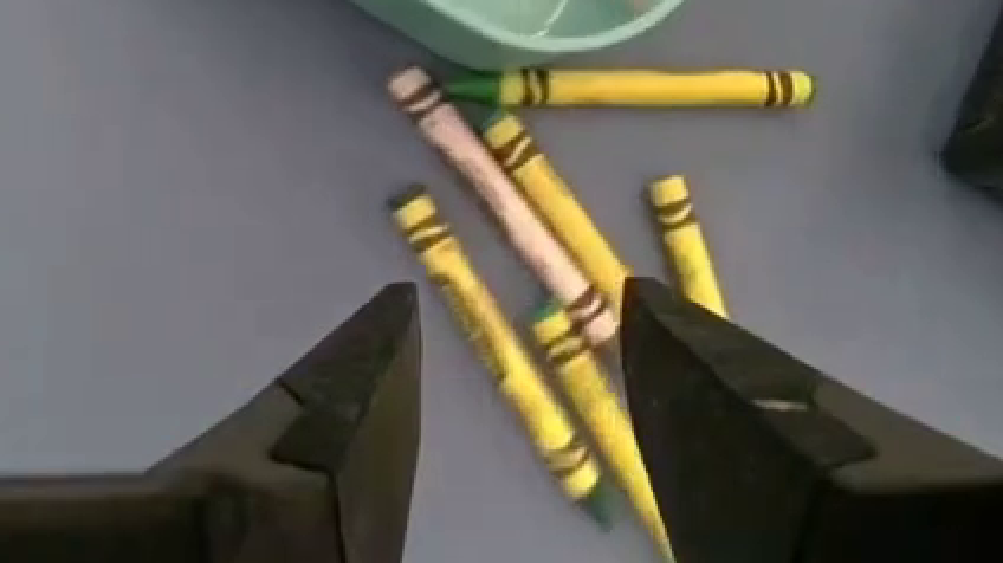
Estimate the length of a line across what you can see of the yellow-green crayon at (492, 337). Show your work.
Real size ≈ 9.0 cm
Edges: (401, 194), (609, 521)
Apparent size = √((609 - 401)² + (521 - 194)²) = 388 px
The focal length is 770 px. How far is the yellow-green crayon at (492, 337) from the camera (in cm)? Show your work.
Depth = focal length × real size / apparent size = 770 × 9.0 / 388 = 17.9 cm
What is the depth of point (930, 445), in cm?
6.2
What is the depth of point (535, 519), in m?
0.178
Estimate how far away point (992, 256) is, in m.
0.196
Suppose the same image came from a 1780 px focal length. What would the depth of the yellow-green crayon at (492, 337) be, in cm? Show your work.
Depth = focal length × real size / apparent size = 1780 × 9.0 / 388 = 41.3 cm
